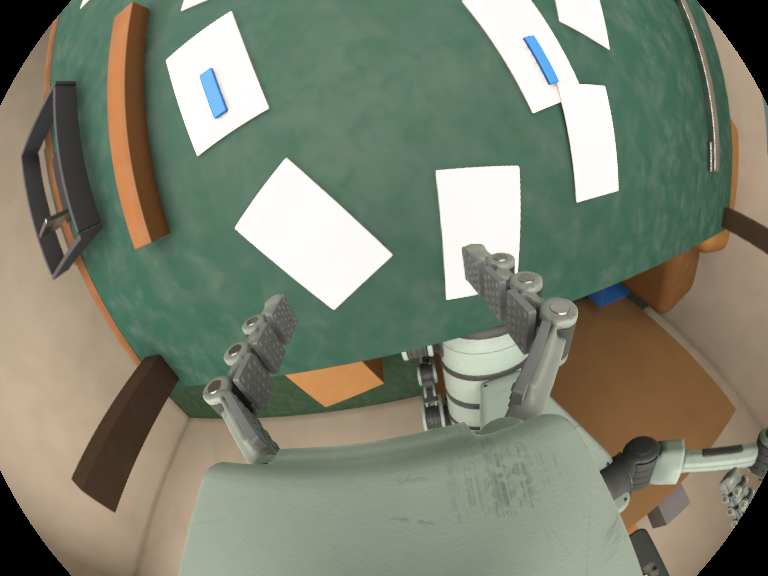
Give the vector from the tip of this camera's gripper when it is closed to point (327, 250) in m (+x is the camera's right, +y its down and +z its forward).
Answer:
(-0.050, -0.037, 0.095)

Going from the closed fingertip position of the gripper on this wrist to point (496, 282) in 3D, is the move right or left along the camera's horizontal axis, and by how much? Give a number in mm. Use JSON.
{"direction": "right", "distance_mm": 55}

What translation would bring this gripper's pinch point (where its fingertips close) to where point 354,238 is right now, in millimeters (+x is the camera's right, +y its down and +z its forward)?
(-23, -48, 91)

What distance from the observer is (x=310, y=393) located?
1.117m

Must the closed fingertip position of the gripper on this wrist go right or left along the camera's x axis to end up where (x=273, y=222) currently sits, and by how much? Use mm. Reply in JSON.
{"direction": "left", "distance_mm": 101}

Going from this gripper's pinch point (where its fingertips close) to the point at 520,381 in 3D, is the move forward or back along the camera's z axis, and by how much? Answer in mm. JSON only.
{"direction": "back", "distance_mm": 91}

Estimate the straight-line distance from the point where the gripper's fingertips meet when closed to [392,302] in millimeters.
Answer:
133

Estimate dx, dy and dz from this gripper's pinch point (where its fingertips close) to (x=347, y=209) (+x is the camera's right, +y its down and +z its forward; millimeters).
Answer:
(-29, -73, 80)

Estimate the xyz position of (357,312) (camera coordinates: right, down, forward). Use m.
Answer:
(-0.030, 0.027, 0.284)

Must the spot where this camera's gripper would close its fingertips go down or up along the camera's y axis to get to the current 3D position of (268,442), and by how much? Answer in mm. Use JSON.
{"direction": "down", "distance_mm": 50}

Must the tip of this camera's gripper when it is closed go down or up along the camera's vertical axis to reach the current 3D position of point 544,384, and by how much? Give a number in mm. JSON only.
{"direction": "down", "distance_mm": 28}

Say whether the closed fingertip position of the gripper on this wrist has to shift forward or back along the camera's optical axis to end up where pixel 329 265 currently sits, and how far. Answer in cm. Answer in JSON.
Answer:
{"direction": "forward", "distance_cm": 10.2}

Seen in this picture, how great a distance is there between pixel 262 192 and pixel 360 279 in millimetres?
132

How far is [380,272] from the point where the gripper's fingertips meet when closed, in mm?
114

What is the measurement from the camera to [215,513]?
2.9 cm

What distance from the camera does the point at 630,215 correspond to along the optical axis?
238 millimetres

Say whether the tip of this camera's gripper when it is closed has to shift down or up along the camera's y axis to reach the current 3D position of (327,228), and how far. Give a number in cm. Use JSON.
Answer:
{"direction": "up", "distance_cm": 5.7}

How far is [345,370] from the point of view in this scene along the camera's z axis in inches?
41.27

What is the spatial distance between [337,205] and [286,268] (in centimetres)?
8.4

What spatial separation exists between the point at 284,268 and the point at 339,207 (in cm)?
8.6
